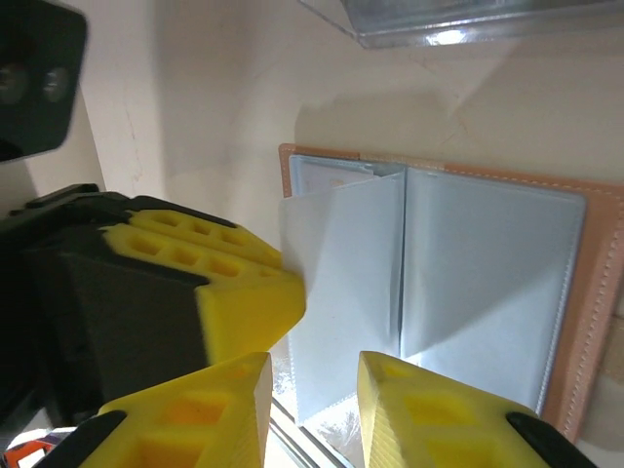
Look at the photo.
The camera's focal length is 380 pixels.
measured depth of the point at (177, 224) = 14.0 centimeters
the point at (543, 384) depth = 12.9 centimeters
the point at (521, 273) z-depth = 12.5 centimeters
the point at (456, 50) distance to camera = 12.9 centimeters
